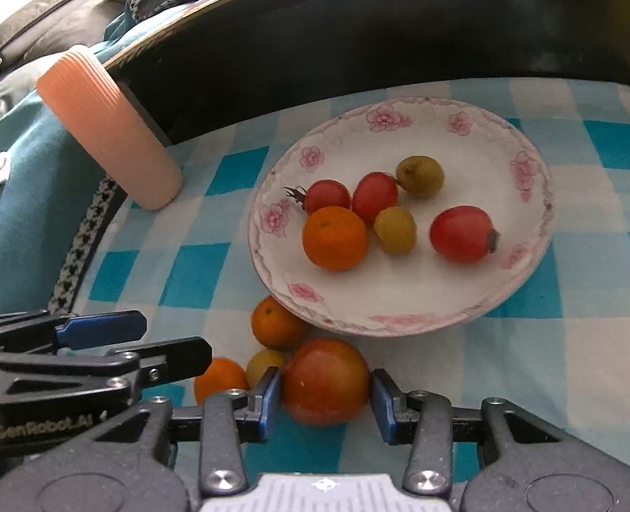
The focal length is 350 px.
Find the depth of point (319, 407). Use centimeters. 12.0
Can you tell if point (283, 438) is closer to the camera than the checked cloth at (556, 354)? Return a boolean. false
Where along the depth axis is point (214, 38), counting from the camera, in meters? 0.270
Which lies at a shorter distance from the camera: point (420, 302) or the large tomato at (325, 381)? large tomato at (325, 381)
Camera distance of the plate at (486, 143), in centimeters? 20.2
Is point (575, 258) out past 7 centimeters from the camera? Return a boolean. true
